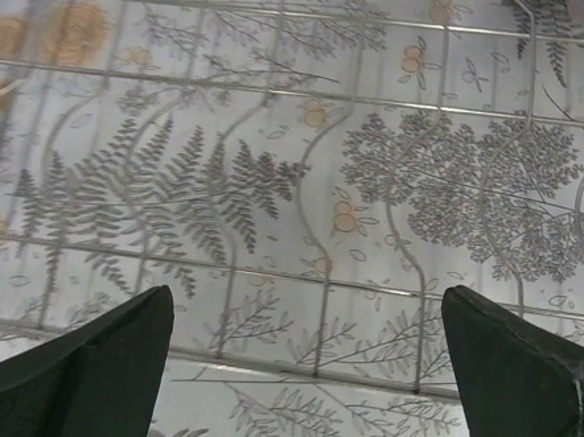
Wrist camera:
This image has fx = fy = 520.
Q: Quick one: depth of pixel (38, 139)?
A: Depth: 29.0 cm.
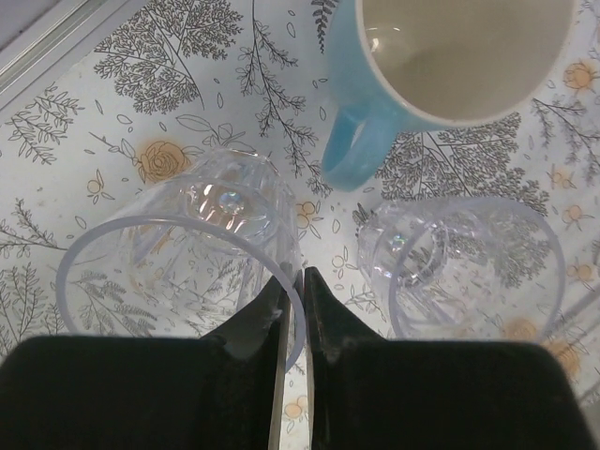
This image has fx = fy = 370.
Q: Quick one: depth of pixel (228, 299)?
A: Depth: 23.6 cm.
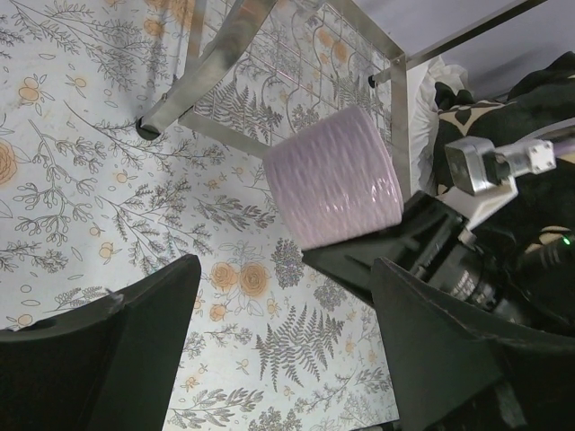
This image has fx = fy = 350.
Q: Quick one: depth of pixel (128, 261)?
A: Depth: 31.1 cm.
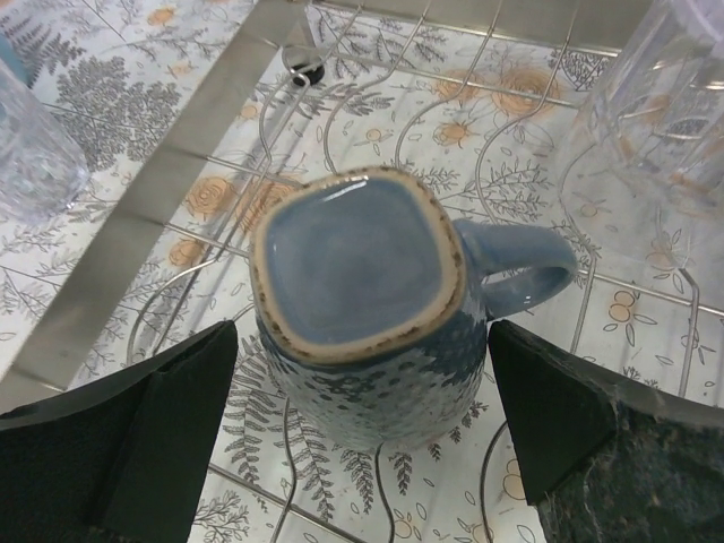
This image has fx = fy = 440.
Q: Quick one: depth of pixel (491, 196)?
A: Depth: 24.7 cm.
